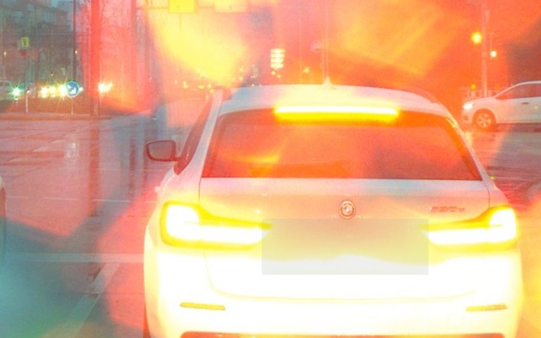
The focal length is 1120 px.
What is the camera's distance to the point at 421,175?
4.90 m

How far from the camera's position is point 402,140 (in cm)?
493

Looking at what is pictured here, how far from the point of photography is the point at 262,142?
4.97 meters

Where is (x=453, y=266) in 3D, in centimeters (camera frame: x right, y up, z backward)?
(80, -40, -492)

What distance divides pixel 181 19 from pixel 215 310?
65.0m

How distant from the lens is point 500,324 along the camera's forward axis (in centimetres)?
491

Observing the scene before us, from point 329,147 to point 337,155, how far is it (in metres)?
0.05

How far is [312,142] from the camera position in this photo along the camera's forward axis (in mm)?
4915

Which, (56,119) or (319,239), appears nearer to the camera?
(319,239)

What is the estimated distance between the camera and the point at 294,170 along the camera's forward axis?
4884 mm

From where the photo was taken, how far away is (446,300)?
4.91 metres

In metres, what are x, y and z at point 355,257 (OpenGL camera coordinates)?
(0.36, -0.36, -4.87)

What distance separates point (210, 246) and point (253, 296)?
279 mm

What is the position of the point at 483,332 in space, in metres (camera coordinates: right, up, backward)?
(0.92, -0.67, -4.90)

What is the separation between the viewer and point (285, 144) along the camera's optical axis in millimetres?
4906

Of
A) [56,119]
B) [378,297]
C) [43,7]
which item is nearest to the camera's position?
[378,297]

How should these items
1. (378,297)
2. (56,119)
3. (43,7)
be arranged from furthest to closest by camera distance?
1. (43,7)
2. (56,119)
3. (378,297)

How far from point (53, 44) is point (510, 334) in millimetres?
45224

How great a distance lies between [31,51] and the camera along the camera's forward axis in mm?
48235

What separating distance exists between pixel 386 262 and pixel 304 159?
55 cm

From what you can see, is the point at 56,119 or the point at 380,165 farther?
the point at 56,119

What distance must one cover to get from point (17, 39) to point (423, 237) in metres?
45.0

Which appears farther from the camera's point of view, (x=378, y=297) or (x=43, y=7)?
(x=43, y=7)
